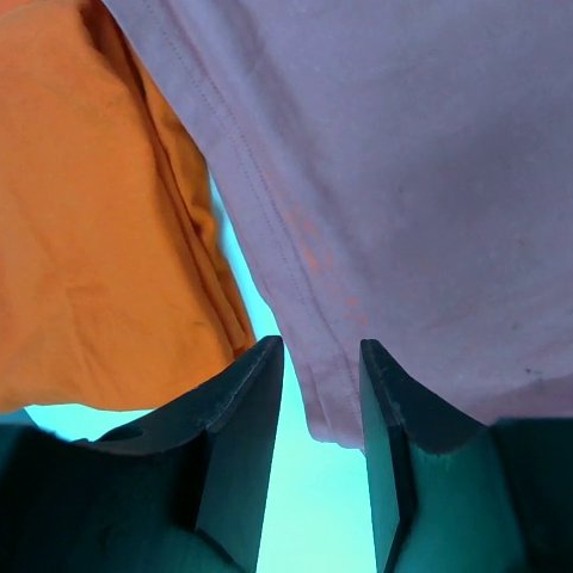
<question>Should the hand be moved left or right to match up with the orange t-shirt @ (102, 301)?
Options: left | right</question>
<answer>left</answer>
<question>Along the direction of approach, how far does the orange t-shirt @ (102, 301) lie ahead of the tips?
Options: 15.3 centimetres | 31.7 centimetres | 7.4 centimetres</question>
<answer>7.4 centimetres</answer>
